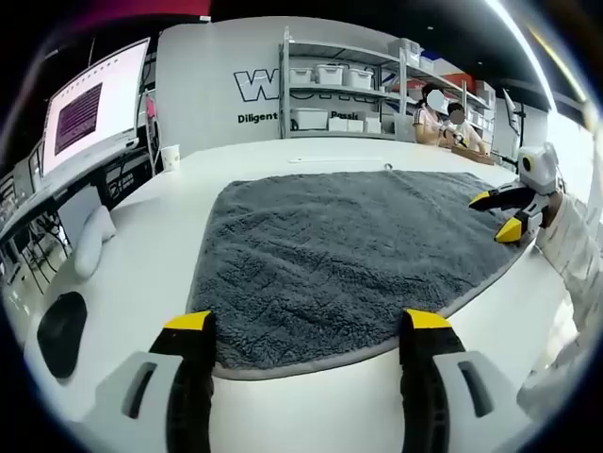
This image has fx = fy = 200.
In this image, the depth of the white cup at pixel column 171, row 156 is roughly 0.52 m.
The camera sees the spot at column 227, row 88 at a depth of 2.01 m.
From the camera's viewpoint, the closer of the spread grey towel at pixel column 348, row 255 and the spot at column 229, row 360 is the spot at column 229, row 360.
